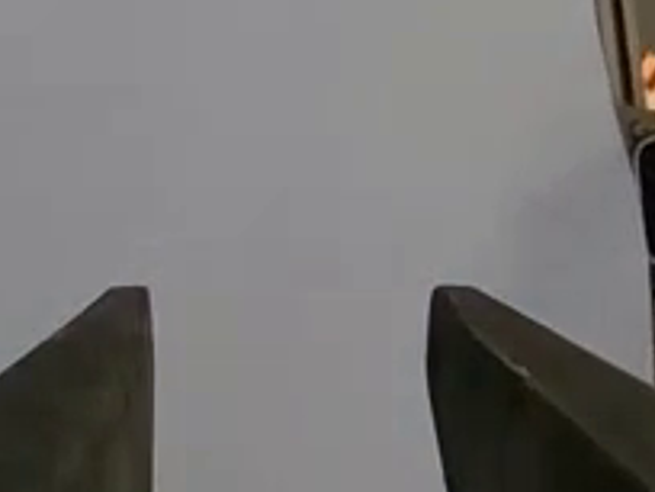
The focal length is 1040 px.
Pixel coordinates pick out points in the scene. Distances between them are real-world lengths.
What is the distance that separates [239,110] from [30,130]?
6.3 centimetres

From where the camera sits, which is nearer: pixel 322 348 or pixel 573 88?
pixel 322 348

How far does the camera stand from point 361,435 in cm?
29.9

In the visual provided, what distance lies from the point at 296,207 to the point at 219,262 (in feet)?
0.100

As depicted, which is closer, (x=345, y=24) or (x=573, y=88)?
(x=345, y=24)

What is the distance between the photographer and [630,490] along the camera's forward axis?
0.229 feet

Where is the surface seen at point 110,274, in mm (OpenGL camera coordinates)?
(-56, -7, -263)

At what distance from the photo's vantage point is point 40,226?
0.832 feet

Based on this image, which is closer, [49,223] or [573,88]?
[49,223]

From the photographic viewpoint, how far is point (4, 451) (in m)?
0.069

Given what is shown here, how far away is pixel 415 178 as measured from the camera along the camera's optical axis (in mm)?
326

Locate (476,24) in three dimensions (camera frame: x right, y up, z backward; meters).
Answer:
(0.049, 0.074, -0.352)

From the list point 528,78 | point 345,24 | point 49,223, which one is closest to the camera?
point 49,223

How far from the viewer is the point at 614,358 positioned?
359 mm

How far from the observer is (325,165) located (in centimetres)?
30.7

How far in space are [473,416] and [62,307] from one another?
0.177 m

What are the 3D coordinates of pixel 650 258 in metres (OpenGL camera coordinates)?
(0.109, -0.004, -0.376)

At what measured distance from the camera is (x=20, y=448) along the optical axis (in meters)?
0.070

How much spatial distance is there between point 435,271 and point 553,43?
10.3cm

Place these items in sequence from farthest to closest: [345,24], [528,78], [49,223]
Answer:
[528,78]
[345,24]
[49,223]

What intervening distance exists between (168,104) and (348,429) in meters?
0.102

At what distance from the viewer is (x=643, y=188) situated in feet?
1.179

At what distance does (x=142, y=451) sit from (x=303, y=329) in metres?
0.199
